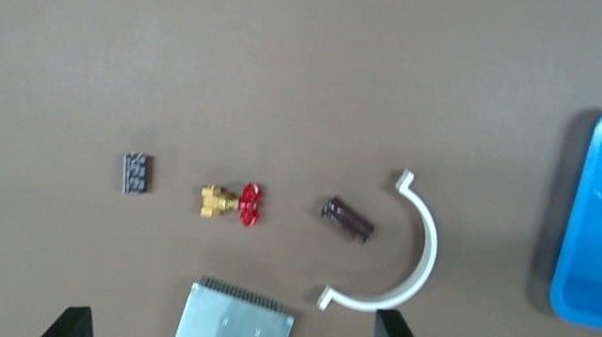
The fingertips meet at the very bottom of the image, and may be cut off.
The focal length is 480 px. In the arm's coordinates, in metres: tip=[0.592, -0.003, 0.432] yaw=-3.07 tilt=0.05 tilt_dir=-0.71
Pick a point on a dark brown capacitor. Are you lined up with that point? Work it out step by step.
Dark brown capacitor: at (346, 219)
Spot straight below the gripper: (269, 186)
Error right in the picture ≈ 0.092 m
Error up in the picture ≈ -0.039 m
Picture right, in the arm's axes = (cos(yaw), sin(yaw)) = (cos(-3.07), sin(-3.07)) = (-0.997, -0.072)
Picture up, in the arm's axes = (-sin(yaw), cos(yaw)) = (0.072, -0.997)
Move = error right · picture right + error up · picture up = 0.092 · (-0.997, -0.072) + (-0.039) · (0.072, -0.997) = (-0.095, 0.032) m
Goal = tip + move = (0.592, -0.003) + (-0.095, 0.032) = (0.497, 0.029) m
Length of the move = √((-0.095)² + 0.032²) = 0.100 m
Lined up (within 0.02 m)? 0.100 ≥ 0.02, so no
